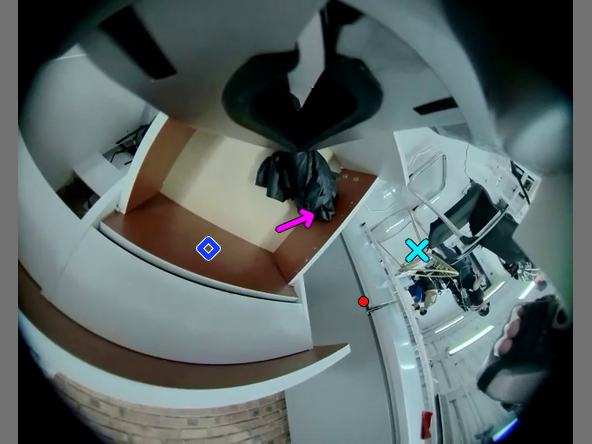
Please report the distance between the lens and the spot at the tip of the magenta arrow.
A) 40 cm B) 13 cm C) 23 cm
C
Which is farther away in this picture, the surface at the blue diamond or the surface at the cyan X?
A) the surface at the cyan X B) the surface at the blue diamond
A
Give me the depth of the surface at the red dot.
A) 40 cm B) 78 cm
A
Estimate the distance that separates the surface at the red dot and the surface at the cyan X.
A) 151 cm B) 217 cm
B
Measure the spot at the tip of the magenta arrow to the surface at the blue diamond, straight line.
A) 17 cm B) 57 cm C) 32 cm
A
